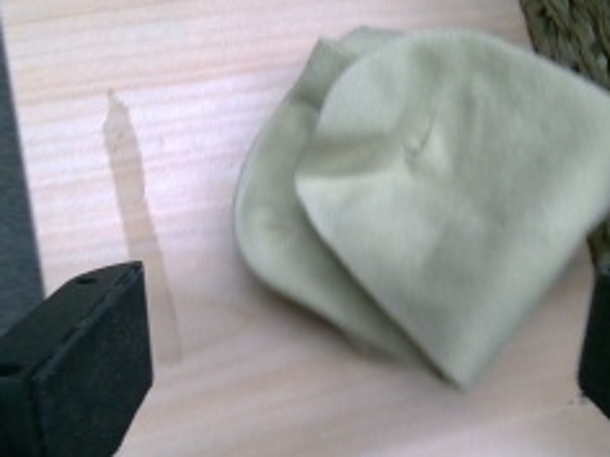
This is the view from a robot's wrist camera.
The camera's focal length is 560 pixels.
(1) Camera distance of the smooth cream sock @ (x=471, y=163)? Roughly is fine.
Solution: about 15 cm
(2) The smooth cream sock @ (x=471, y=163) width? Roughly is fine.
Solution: about 7 cm
